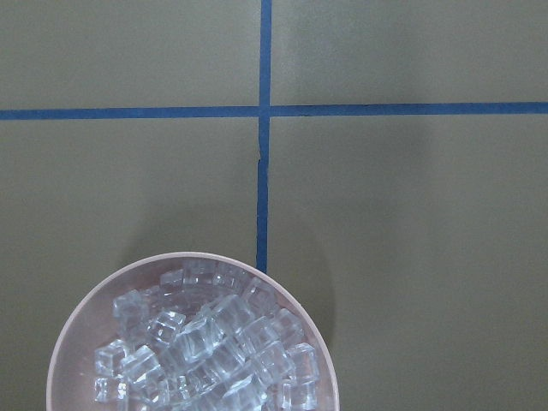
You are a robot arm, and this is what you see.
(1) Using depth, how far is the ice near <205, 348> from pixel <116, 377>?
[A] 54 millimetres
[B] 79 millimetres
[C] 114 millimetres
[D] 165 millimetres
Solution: [B] 79 millimetres
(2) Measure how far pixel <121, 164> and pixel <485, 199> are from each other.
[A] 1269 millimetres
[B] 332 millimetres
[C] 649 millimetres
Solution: [B] 332 millimetres
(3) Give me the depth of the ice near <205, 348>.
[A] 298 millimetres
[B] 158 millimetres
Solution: [A] 298 millimetres
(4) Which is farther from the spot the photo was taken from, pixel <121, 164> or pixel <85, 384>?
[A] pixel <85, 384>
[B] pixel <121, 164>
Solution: [B] pixel <121, 164>
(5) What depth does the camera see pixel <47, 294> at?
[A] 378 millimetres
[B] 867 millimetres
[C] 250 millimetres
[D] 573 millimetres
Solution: [A] 378 millimetres
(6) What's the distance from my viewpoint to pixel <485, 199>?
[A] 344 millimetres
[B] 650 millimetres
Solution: [A] 344 millimetres
